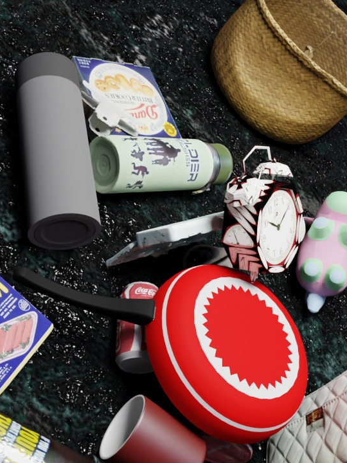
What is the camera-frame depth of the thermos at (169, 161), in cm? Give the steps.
Edge pixels: (92, 165), (232, 159)
Physical span across the line of sight ≈ 20.1 cm
Span in pixels = √((232 - 92)² + (165 - 159)²) = 140 px
Focal length ≈ 590 px
Depth = focal length · physical span / span in pixels = 590 · 20.1 / 140 = 84.7 cm
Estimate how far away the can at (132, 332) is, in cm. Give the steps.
Edge pixels: (139, 281), (133, 373)
Physical span across the line of sight ≈ 10.7 cm
Span in pixels = √((139 - 133)² + (373 - 281)²) = 92 px
Depth = focal length · physical span / span in pixels = 590 · 10.7 / 92 = 68.6 cm
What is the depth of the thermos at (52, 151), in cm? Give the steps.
Edge pixels: (48, 51), (65, 250)
Physical span across the line of sight ≈ 24.4 cm
Span in pixels = √((65 - 48)² + (250 - 51)²) = 200 px
Depth = focal length · physical span / span in pixels = 590 · 24.4 / 200 = 72.0 cm
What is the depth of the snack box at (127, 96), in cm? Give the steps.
Edge pixels: (72, 58), (180, 136)
Physical span across the line of sight ≈ 19.9 cm
Span in pixels = √((180 - 72)² + (136 - 58)²) = 133 px
Depth = focal length · physical span / span in pixels = 590 · 19.9 / 133 = 88.3 cm
